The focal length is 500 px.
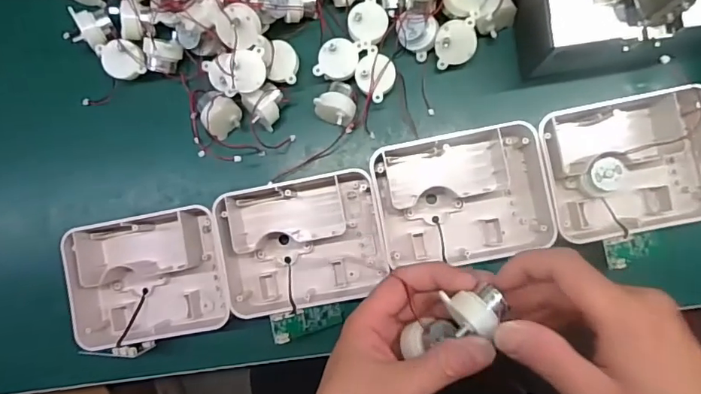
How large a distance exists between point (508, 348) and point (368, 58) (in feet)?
0.823

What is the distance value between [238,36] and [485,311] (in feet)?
0.851

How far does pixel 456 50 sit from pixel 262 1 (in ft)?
0.512

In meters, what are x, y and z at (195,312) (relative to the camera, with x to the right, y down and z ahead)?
(-0.130, 0.096, 0.418)

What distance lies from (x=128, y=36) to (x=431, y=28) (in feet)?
0.822

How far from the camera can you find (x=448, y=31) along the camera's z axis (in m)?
0.391

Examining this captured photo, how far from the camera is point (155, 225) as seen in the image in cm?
43.0

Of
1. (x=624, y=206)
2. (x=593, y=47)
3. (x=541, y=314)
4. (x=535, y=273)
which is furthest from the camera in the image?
(x=624, y=206)

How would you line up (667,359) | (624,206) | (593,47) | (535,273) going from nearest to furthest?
(667,359), (535,273), (593,47), (624,206)

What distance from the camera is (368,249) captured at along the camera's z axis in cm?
41.9

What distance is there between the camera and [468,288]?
0.290 m

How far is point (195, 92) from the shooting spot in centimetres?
42.2

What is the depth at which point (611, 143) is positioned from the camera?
1.467ft

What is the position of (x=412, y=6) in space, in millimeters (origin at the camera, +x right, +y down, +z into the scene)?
(49, -150, 393)

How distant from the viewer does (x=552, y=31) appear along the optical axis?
0.336m

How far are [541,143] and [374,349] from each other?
19.8cm

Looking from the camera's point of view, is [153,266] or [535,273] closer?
[535,273]

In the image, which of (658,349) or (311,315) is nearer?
(658,349)

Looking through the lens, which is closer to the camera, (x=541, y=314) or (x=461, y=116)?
(x=541, y=314)

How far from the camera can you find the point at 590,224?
1.290ft

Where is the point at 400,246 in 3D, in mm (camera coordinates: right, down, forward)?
(41, 41, 415)

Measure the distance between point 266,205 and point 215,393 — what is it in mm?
1027

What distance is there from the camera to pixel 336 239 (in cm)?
41.9
